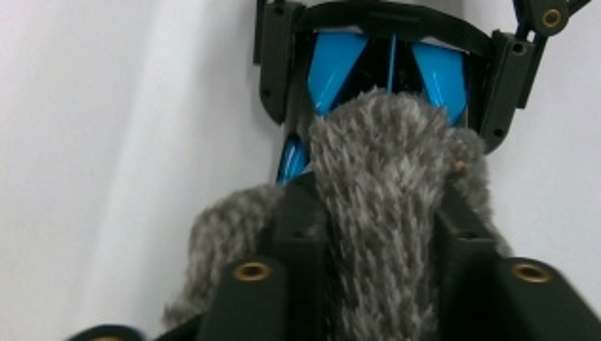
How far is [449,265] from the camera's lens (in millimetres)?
70

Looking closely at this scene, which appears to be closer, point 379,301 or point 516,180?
point 379,301

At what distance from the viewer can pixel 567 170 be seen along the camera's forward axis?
0.153 m

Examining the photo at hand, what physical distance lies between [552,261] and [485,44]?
8.1 cm

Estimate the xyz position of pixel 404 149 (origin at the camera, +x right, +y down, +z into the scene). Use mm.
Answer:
(21, -4, 83)

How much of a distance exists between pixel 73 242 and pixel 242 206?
0.094 metres

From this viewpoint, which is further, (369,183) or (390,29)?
(390,29)

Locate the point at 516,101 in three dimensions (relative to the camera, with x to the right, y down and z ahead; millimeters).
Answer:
(69, -22, 127)

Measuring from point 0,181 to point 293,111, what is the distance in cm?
11.4

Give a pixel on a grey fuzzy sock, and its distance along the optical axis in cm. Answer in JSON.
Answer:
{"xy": [383, 197], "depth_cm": 7.9}

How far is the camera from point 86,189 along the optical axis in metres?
0.159

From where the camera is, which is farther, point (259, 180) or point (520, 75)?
point (259, 180)

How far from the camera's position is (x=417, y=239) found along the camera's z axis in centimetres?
7.5

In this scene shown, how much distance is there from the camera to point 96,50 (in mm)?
179

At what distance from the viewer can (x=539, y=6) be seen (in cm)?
11.7

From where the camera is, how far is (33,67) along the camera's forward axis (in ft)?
0.582

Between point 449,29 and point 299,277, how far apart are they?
105 mm

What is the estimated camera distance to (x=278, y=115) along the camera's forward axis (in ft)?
0.477
